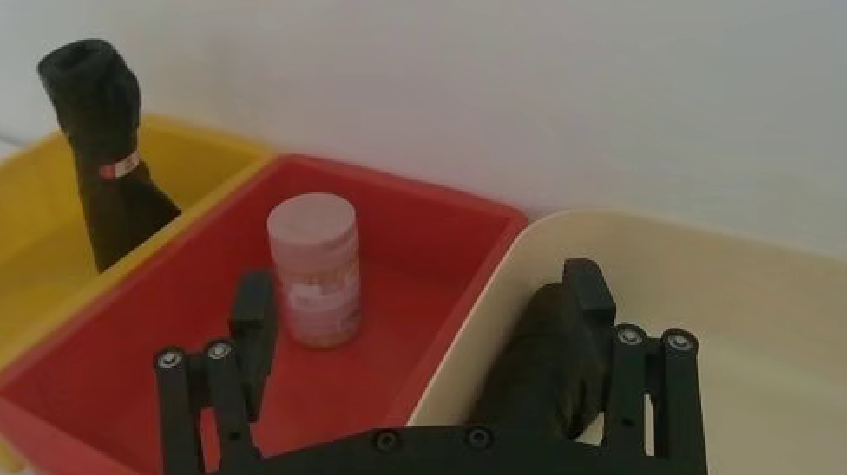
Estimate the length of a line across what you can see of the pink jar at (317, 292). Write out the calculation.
True size: about 9.0 cm
Endpoints: (309, 195), (322, 347)
Size in pixels = sqrt((322 - 309)^2 + (347 - 195)^2) = 153 px
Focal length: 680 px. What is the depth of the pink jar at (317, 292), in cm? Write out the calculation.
Depth = focal length * true size / size in pixels = 680 * 9.0 / 153 = 40.0 cm
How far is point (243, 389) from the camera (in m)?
0.142
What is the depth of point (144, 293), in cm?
36.8
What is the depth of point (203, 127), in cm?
51.7
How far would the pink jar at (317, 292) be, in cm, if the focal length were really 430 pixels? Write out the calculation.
Depth = focal length * true size / size in pixels = 430 * 9.0 / 153 = 25.3 cm
